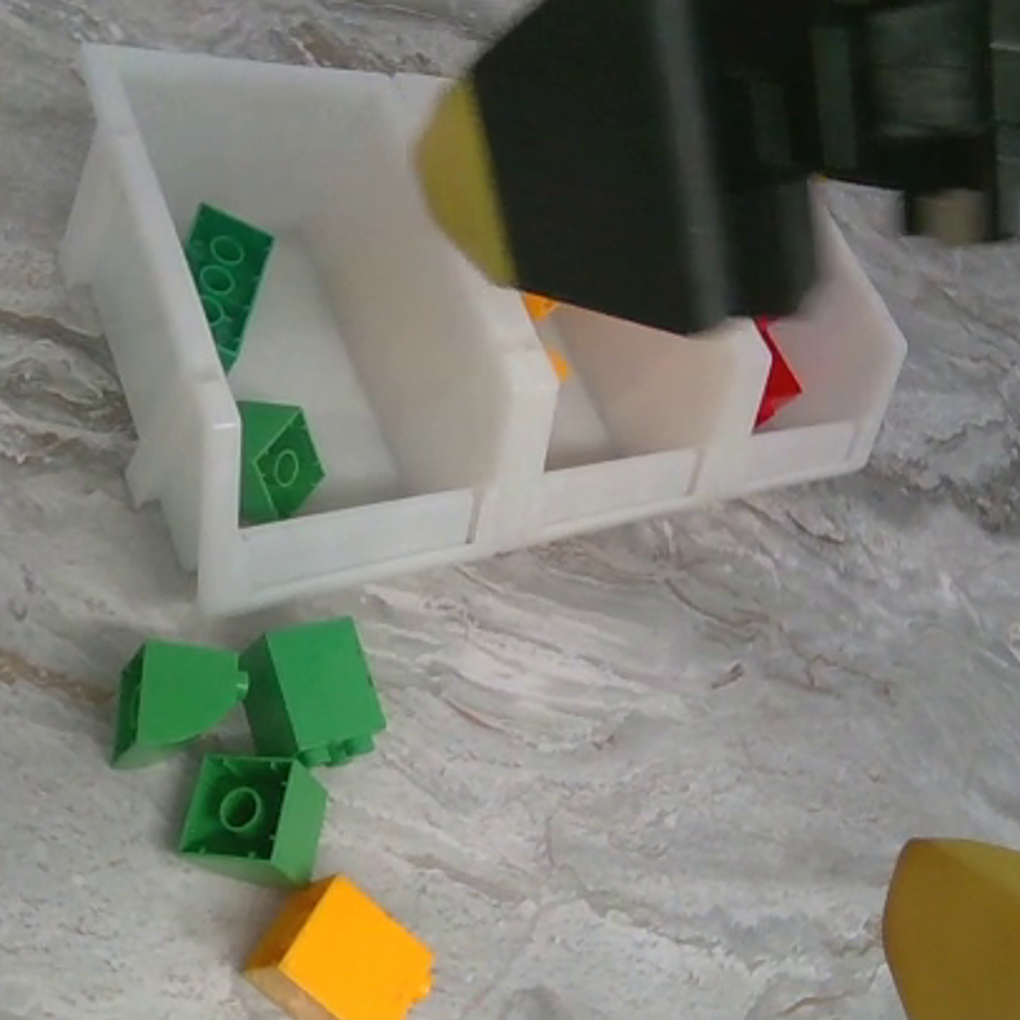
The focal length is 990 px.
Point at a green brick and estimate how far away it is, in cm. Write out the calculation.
Pixel: (179, 692)
Edge pixels: (177, 748), (186, 645)
Span in pixels = sqrt((186 - 177)^2 + (748 - 645)^2) = 103 px
Physical span: about 3.0 cm
Distance = focal length * physical span / span in pixels = 990 * 3.0 / 103 = 28.8 cm
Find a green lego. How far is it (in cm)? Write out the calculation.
Pixel: (256, 808)
Edge pixels: (190, 802), (320, 831)
Span in pixels = sqrt((320 - 190)^2 + (831 - 802)^2) = 133 px
Physical span: about 4.0 cm
Distance = focal length * physical span / span in pixels = 990 * 4.0 / 133 = 29.8 cm
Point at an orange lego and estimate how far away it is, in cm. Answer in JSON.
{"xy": [334, 963], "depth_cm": 27.2}
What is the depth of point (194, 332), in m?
0.282
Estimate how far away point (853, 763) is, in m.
0.443
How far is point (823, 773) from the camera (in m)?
0.432
